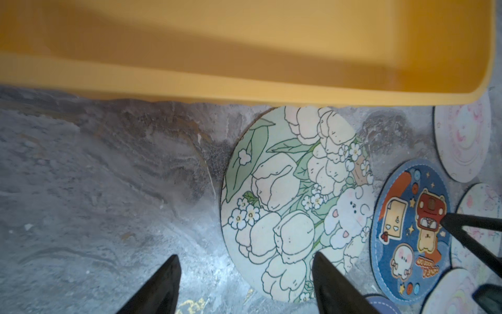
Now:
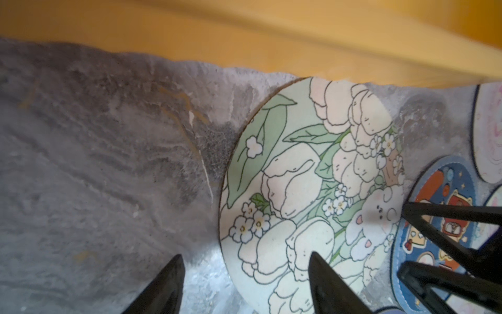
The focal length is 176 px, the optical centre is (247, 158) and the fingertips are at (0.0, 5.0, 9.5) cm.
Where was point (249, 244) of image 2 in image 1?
[244, 230]
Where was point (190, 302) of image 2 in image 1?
[200, 276]
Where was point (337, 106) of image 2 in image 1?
[307, 124]
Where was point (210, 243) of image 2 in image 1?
[214, 229]
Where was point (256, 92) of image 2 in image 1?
[245, 118]
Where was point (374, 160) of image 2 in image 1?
[344, 164]
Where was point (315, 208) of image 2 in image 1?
[295, 203]
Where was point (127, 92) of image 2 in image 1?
[157, 123]
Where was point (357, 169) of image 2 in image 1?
[329, 172]
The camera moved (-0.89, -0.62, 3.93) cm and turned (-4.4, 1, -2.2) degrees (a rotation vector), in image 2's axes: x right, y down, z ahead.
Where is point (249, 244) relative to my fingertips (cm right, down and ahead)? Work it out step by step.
Match in image 1: (244, 230)
Lens distortion: small
Corrected for the turn = (244, 230) rotated by (4.4, -1, 2.2) degrees = (239, 214)
Parallax in y = 214 - 244 = -30 px
Pixels from centre = 214 - 158 = 56 px
Depth = (focal length × move down - pixels from centre × move ahead) / parallax = (176 × (-0.62) - 56 × 3.93) / (-30) = (-109.12 - 220.08) / (-30) = -329.2 / (-30) = 11.0 cm
Right of the camera ≈ 0.1 cm
Down from the camera ≈ 5.0 cm
From the fingertips = (right, down, depth) - fingertips = (0.1, 5.0, 11.0) - (0.0, 5.0, 9.5) = (0.1, 0.0, 1.5) cm
Is that point where the fingertips would close? maybe
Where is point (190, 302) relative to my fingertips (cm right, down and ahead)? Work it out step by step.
Match in image 1: (200, 276)
Lens distortion: small
Corrected for the turn = (200, 276) rotated by (4.4, -1, 2.2) degrees = (195, 256)
Parallax in y = 256 - 302 = -46 px
Pixels from centre = 256 - 158 = 98 px
Depth = (focal length × move down - pixels from centre × move ahead) / parallax = (176 × (-0.62) - 98 × 3.93) / (-46) = (-109.12 - 385.14) / (-46) = -494.26 / (-46) = 10.7 cm
Right of the camera ≈ -3.4 cm
Down from the camera ≈ 8.2 cm
From the fingertips = (right, down, depth) - fingertips = (-3.4, 8.2, 10.7) - (0.0, 5.0, 9.5) = (-3.4, 3.2, 1.2) cm
Is that point where the fingertips would close? no
